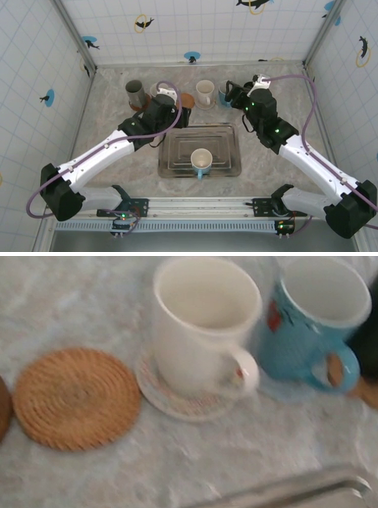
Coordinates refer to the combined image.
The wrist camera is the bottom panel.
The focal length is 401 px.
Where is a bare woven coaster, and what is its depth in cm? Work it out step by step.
Location: (77, 397)
Edges: (12, 398), (140, 398)
Size in the image = 140 - 12 = 128 px
Real size ~ 10.7 cm
Distance from the camera = focal length * real size / size in the image = 401 * 10.7 / 128 = 33.5 cm
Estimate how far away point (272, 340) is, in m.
0.362
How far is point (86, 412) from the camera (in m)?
0.347
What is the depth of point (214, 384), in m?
0.340
